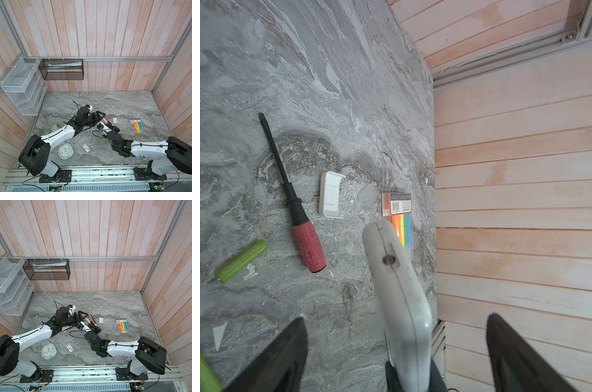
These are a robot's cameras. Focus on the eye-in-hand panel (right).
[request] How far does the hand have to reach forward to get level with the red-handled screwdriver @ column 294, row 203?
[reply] 5.7 in
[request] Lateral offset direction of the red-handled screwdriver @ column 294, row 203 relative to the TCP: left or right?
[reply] left
